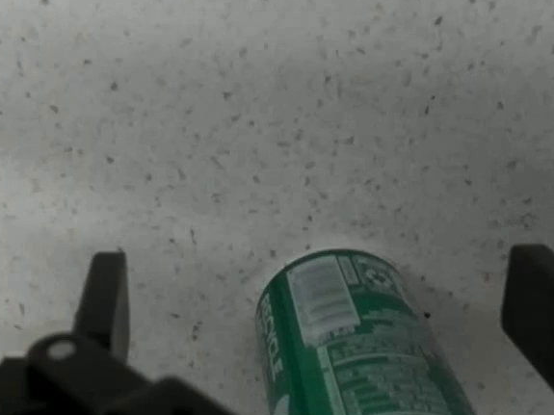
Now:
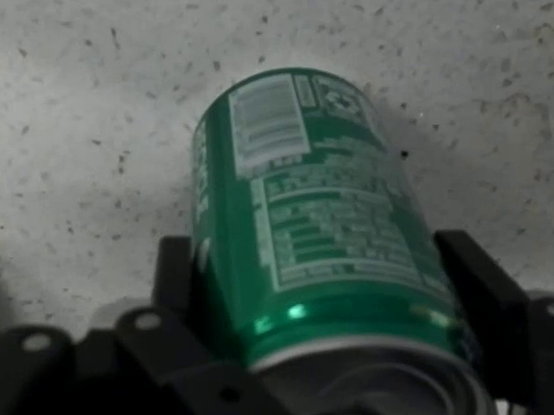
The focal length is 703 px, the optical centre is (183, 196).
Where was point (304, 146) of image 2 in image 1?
[355, 319]
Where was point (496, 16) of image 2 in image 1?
[489, 209]
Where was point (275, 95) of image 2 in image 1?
[325, 275]
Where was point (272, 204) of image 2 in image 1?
[336, 368]
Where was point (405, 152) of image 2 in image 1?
[428, 314]
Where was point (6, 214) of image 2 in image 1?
hidden
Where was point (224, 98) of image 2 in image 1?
[281, 276]
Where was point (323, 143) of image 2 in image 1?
[369, 316]
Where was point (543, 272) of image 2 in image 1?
[553, 408]
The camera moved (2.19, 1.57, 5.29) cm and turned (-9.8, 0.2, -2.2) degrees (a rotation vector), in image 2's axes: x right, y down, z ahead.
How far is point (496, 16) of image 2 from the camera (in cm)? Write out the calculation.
In image 1: (489, 209)
Lens distortion: small
Corrected for the turn = (489, 209) rotated by (9.8, -0.2, 2.2) degrees = (491, 100)
Shift in y = 100 - 16 = 84 px
Pixels from centre = 100 - 196 = -96 px
Depth = (focal length * move down - pixels from centre * move ahead) / shift = (703 * 1.57 - (-96) * 5.29) / 84 = (1103.71 - (-507.84)) / 84 = 1611.55 / 84 = 19.2 cm
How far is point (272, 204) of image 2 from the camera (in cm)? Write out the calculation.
In image 1: (336, 368)
Lens distortion: small
Corrected for the turn = (336, 368) rotated by (9.8, -0.2, 2.2) degrees = (325, 250)
Shift in x = 325 - 272 = 53 px
Pixels from centre = 325 - 183 = 142 px
Depth = (focal length * move right - pixels from centre * move ahead) / shift = (703 * 2.19 - 142 * 5.29) / 53 = (1539.57 - 751.18) / 53 = 788.39 / 53 = 14.9 cm
